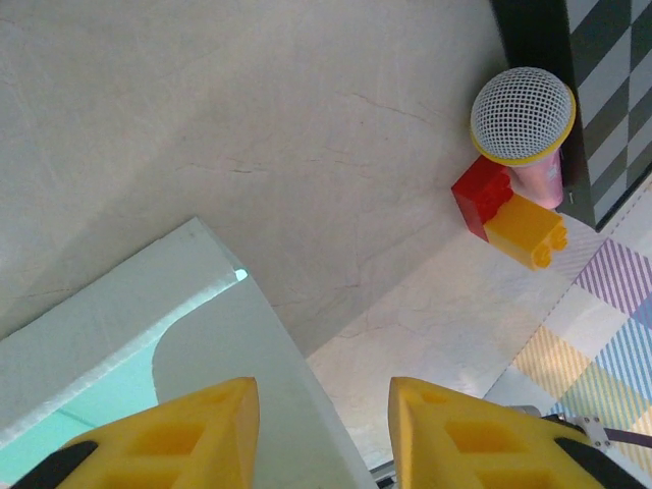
Operator: If the robot shifts sideways to the camera's right, does it go toward or away from the red plastic brick at <481, 191>?
Robot: toward
Operator: Suppose someone pokes the yellow plastic brick at <526, 231> so it slides right in the picture; does it go away from the centre or toward the centre of the frame?
Robot: away from the centre
Operator: To measure how far the yellow plastic brick at <526, 231> is from the gripper, holding the tape's zero end at the gripper, which way would the tape run as seen from the camera, right or left?
Robot: right
